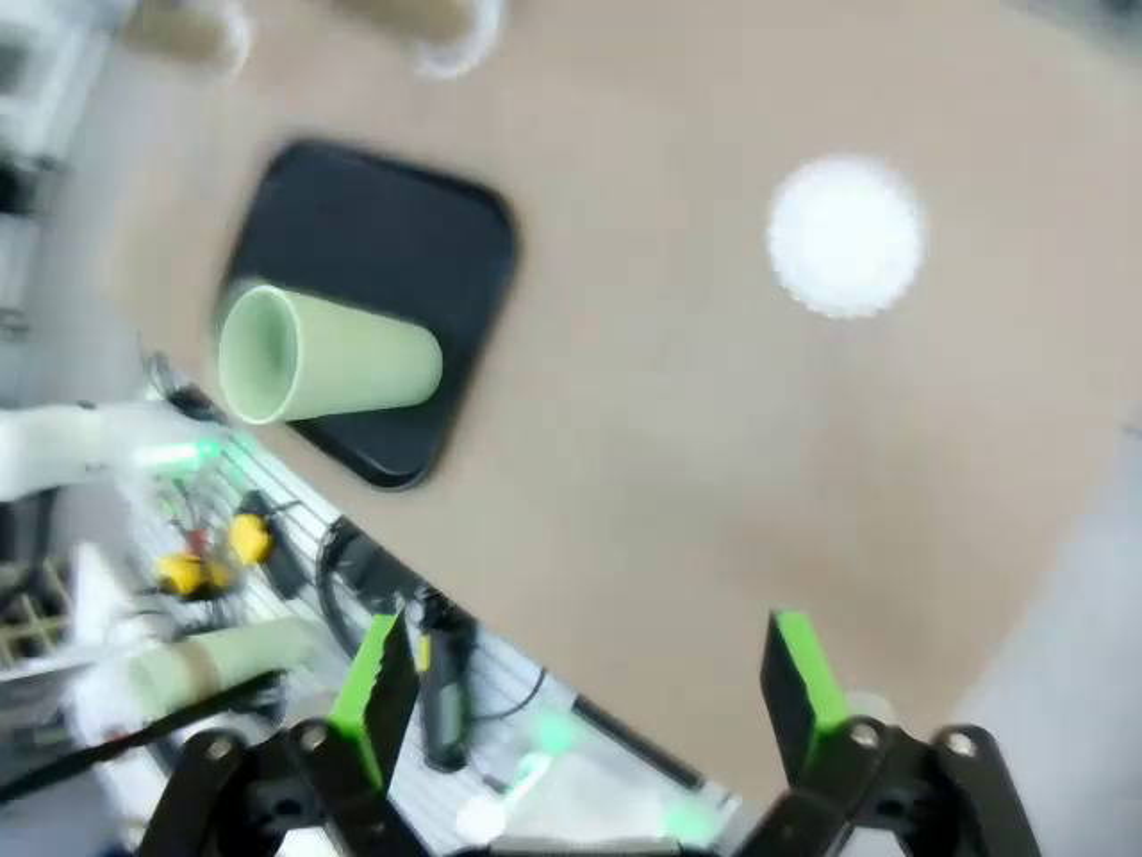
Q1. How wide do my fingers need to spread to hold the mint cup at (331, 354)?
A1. 0.075 meters.

